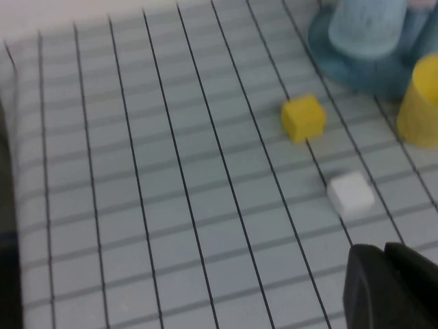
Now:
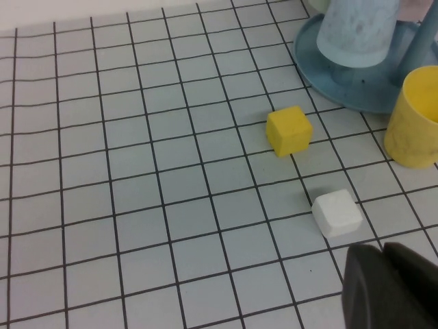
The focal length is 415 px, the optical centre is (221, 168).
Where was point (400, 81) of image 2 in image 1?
[410, 66]
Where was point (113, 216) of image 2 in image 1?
[143, 201]
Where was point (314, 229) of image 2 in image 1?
[329, 209]
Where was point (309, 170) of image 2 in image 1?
[324, 152]
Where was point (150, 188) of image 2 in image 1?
[175, 175]
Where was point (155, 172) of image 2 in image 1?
[179, 160]
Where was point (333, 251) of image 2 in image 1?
[348, 228]
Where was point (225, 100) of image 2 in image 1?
[242, 90]
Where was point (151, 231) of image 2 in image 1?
[178, 214]
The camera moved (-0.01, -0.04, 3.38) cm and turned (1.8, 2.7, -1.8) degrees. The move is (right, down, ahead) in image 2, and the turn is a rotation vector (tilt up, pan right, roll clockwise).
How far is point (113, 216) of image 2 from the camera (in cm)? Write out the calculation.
In image 1: (143, 201)
Lens distortion: small
Corrected for the turn = (143, 201) rotated by (-1.8, -2.7, 1.8) degrees = (121, 212)
Disparity in x = 121 - 113 = 8 px, too small to triangulate
Depth by eye ~ 43.7 cm
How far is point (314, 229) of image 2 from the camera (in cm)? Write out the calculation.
In image 1: (329, 209)
Lens distortion: small
Corrected for the turn = (329, 209) rotated by (-1.8, -2.7, 1.8) degrees = (307, 225)
Disparity in x = 307 - 314 = -7 px, too small to triangulate
Depth by eye ~ 43.3 cm
